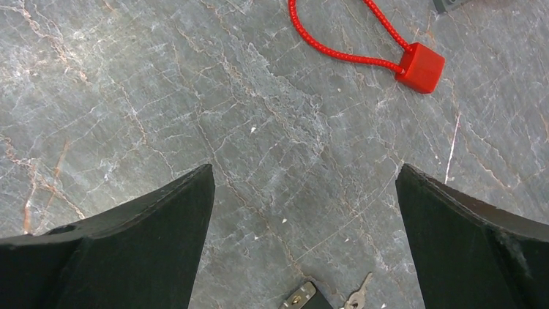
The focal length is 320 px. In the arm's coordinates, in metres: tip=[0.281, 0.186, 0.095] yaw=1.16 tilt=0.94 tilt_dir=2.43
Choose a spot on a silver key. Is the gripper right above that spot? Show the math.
Silver key: pixel (359, 294)
Going straight down, the gripper lands at: (261, 157)
Gap right in the picture: about 0.082 m
Gap up in the picture: about -0.118 m
Picture right, in the arm's axes = (cos(yaw), sin(yaw)) = (cos(1.16), sin(1.16)) = (0.399, 0.917)
Picture up, in the arm's axes = (-sin(yaw), cos(yaw)) = (-0.917, 0.399)
Move = gap right * picture right + gap up * picture up = 0.082 * (0.399, 0.917) + (-0.118) * (-0.917, 0.399) = (0.141, 0.028) m
Target = tip + move = (0.281, 0.186) + (0.141, 0.028) = (0.422, 0.214) m
Length of the move = sqrt(0.141^2 + 0.028^2) = 0.144 m
Lined up (within 0.02 m)? 0.144 >= 0.02, so no
